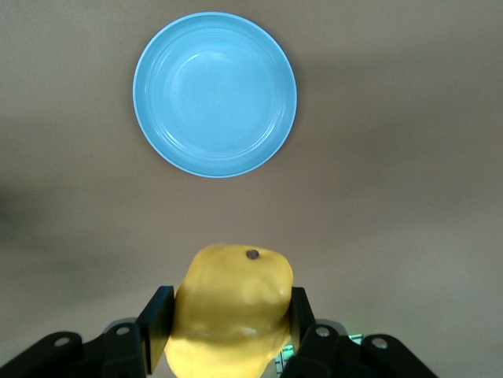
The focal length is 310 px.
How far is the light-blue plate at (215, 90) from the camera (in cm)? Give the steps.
Physical size ≈ 19.8 cm
Opposite edges: (133, 94), (296, 94)
Size in pixels = 296 - 133 = 163 px
Depth = focal length × physical size / size in pixels = 310 × 19.8 / 163 = 37.7 cm
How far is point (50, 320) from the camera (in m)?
0.534
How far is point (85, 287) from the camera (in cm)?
50.7
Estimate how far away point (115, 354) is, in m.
0.100
